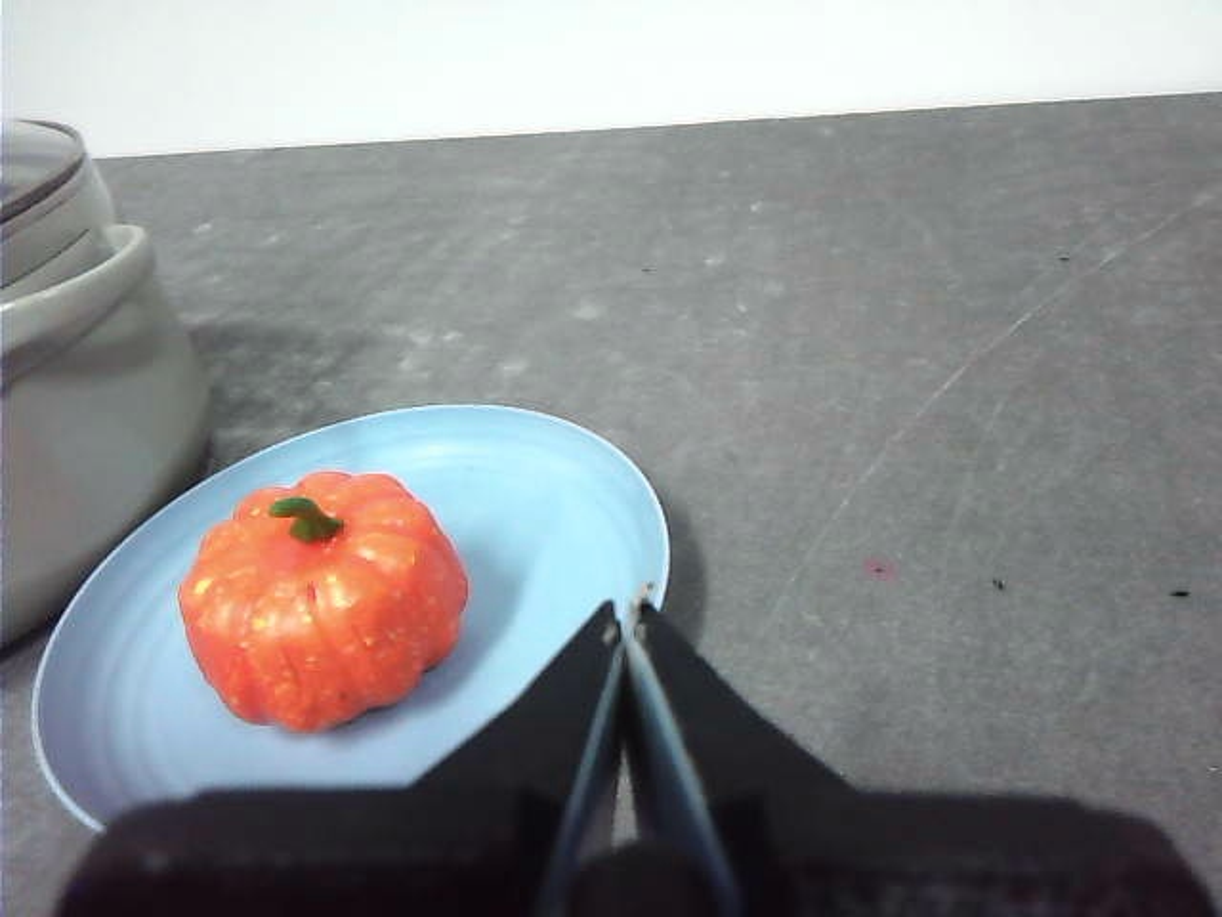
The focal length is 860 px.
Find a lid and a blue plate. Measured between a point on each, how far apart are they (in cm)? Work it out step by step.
Lid: pixel (52, 148), depth ≈ 33.5 cm
Blue plate: pixel (554, 520), depth ≈ 32.5 cm
Gap in the image plane ≈ 24.4 cm
Depth gap = 33.5 − 32.5 = 1.0 cm
Straight-line distance = √(gap in the image plane² + depth gap²) = √(24.4² + 1.0²) = 24.4 cm
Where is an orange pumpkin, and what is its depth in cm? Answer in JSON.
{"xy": [319, 600], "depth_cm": 23.6}
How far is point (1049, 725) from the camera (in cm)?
23.7
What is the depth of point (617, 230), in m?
0.56
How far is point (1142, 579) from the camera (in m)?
0.27
